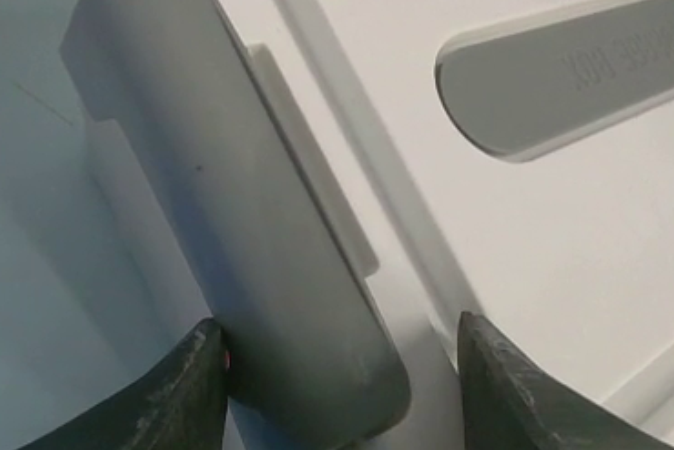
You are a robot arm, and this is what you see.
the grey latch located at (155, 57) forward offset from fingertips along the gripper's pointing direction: 1.1 inches
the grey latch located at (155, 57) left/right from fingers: 1.4 inches to the left
